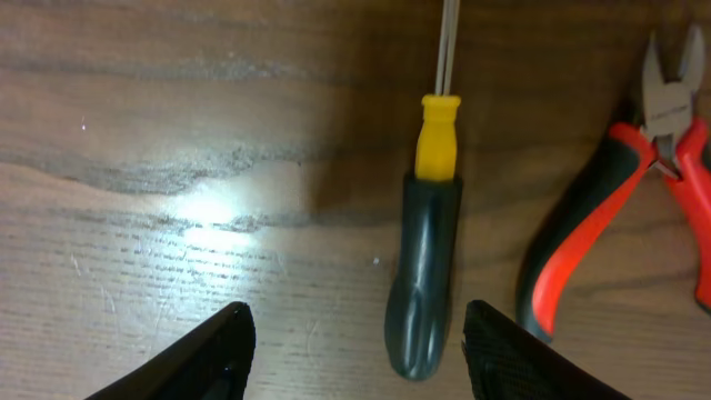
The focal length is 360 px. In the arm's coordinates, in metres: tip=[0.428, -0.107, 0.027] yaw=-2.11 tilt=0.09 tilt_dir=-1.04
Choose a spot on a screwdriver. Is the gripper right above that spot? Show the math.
Screwdriver: pixel (428, 267)
Where the gripper would land: (347, 259)
Offset right in the picture ≈ 0.026 m
Offset up in the picture ≈ 0.006 m (measured parallel to the ground, though from here the point appears below the landing spot)
Picture right, in the arm's axes = (cos(yaw), sin(yaw)) = (cos(-2.11), sin(-2.11)) = (-0.513, -0.858)
Picture up, in the arm's axes = (-sin(yaw), cos(yaw)) = (0.858, -0.513)
Move = offset right · picture right + offset up · picture up = 0.026 · (-0.513, -0.858) + 0.006 · (0.858, -0.513) = (-0.008, -0.025) m
New position = tip + move = (0.428, -0.107) + (-0.008, -0.025) = (0.420, -0.132) m
Distance to move = √((-0.008)² + (-0.025)²) = 0.026 m
Lined up (within 0.02 m)? 0.026 ≥ 0.02, so no
